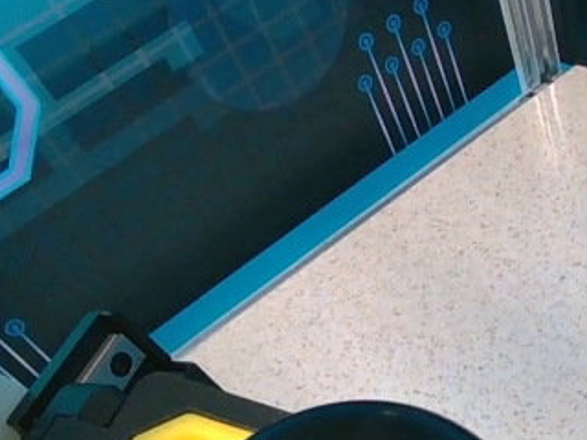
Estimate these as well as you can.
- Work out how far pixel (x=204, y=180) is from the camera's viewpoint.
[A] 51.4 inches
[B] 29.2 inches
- [B] 29.2 inches
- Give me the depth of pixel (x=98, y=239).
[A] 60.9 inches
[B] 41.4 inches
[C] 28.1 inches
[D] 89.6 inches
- [C] 28.1 inches
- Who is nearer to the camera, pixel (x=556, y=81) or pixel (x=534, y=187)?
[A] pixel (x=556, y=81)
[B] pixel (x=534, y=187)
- [B] pixel (x=534, y=187)
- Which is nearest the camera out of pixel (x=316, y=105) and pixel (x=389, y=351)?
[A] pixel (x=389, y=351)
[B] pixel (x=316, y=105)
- [A] pixel (x=389, y=351)
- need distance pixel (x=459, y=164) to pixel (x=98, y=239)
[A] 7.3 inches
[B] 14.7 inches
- [B] 14.7 inches
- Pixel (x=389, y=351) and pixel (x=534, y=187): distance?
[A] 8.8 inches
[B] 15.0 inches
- [A] 8.8 inches
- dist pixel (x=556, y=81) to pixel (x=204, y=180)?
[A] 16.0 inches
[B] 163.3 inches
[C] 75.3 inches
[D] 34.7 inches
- [A] 16.0 inches
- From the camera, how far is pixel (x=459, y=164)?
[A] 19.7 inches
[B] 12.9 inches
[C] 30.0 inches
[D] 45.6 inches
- [C] 30.0 inches
